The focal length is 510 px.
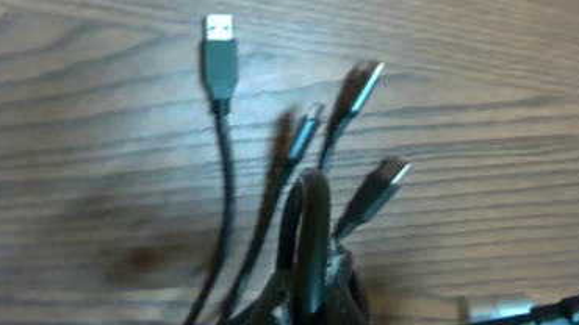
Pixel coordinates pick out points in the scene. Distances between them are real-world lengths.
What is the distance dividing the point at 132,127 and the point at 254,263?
0.088 m

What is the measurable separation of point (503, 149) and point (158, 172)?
19.7 cm

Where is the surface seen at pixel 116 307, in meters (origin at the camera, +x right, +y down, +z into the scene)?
(-0.078, 0.065, 0.239)

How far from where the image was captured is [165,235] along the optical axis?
24.4cm

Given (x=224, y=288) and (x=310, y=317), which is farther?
(x=224, y=288)

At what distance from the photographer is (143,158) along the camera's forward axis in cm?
23.9

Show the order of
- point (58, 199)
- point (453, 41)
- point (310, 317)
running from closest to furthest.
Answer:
point (310, 317) < point (58, 199) < point (453, 41)

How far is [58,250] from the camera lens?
0.231 meters

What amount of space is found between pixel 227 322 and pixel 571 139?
0.773ft

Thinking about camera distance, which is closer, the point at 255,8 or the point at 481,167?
the point at 255,8

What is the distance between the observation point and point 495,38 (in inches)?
11.53

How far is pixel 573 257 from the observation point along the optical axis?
1.039 feet

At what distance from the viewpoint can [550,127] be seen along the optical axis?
1.010 feet

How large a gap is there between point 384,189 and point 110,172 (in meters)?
0.139

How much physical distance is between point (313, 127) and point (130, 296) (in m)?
0.117

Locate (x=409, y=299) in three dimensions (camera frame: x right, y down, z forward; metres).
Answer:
(0.066, 0.075, 0.283)

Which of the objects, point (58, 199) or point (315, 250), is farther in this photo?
point (58, 199)

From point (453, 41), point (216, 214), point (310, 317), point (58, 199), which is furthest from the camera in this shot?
point (453, 41)

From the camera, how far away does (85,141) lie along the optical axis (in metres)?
0.232

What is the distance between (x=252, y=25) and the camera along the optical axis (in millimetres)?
251

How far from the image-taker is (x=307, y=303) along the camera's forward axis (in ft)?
0.271

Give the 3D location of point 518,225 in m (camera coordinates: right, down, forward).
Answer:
(0.139, 0.038, 0.304)

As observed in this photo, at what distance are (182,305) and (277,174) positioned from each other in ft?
0.251
